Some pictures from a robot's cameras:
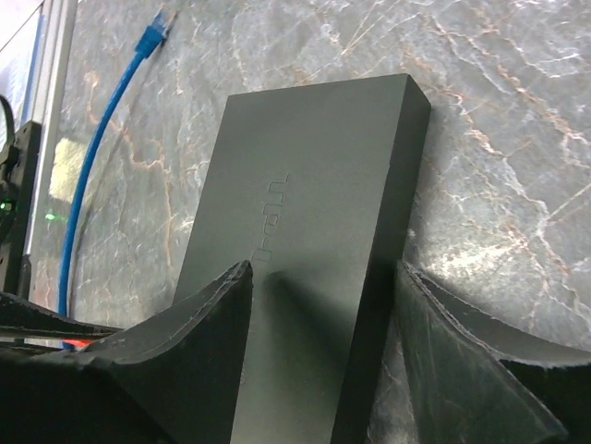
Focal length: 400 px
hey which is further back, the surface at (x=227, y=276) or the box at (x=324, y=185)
the box at (x=324, y=185)
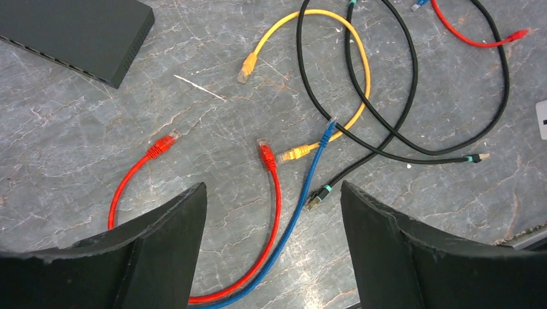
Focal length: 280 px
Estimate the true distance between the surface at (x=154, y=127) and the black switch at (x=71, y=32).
12.7 cm
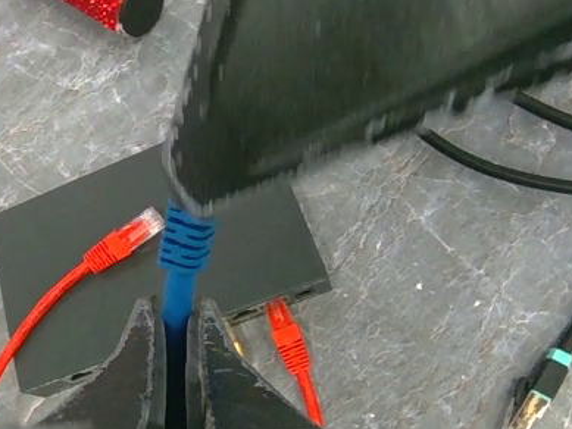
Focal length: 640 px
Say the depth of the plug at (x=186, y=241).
11.8 cm
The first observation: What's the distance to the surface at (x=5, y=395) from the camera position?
4.2 cm
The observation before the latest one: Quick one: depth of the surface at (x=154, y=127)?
32.3 cm
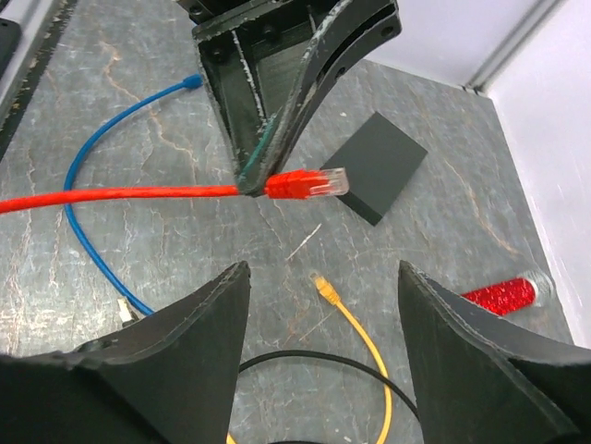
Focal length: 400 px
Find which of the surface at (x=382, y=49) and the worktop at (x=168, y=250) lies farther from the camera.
the surface at (x=382, y=49)
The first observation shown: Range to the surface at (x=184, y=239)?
24.1 cm
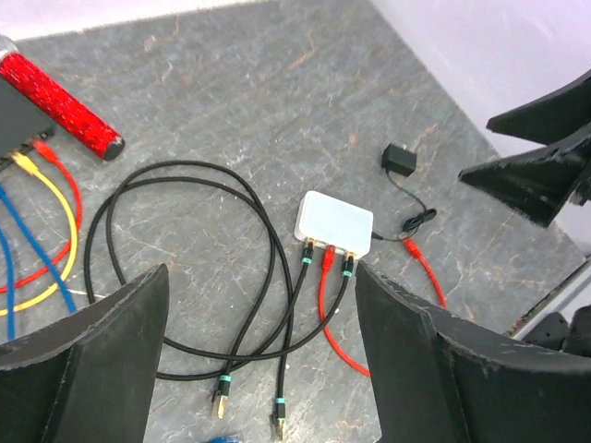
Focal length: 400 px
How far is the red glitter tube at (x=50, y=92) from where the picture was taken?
48.4 cm
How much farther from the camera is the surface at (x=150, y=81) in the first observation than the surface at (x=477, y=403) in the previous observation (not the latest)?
24.8 cm
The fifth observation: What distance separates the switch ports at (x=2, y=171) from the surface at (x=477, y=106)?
79.9 cm
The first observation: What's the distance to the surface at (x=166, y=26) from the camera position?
31.7 cm
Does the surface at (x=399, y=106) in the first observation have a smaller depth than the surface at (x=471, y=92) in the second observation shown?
yes
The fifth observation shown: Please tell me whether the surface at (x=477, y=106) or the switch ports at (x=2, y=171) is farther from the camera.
the surface at (x=477, y=106)
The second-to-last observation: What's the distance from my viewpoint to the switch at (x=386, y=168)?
53.3 cm
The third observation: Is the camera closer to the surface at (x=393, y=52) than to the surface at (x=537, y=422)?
yes
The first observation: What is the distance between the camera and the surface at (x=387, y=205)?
13.9 cm
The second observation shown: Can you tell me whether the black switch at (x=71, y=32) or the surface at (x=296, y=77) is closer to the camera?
the black switch at (x=71, y=32)
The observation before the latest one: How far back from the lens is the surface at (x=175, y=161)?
47.0 cm
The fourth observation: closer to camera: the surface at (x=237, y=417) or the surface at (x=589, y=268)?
the surface at (x=237, y=417)
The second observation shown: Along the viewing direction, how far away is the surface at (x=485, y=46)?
47.4 cm
